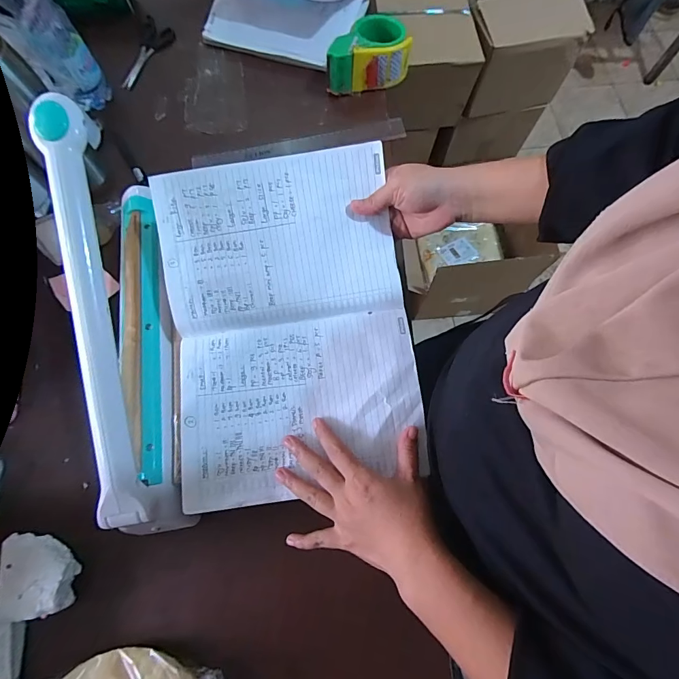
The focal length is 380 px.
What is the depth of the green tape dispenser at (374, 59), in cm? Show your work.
Edges: (326, 53), (410, 53)
Real size parallel to the image plane ≈ 13.2 cm
Size in the image = 410 - 326 = 84 px
Distance = focal length · real size / size in the image = 380 · 13.2 / 84 = 59.7 cm
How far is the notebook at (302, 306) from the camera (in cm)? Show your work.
Edges: (234, 163), (286, 502)
Real size parallel to the image plane ≈ 34.6 cm
Size in the image = √((286 - 234)² + (502 - 163)²) = 343 px
Distance = focal length · real size / size in the image = 380 · 34.6 / 343 = 38.3 cm
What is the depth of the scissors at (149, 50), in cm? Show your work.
Edges: (151, 16), (127, 91)
Real size parallel to the image plane ≈ 13.2 cm
Size in the image = √((151 - 127)² + (91 - 16)²) = 79 px
Distance = focal length · real size / size in the image = 380 · 13.2 / 79 = 63.5 cm
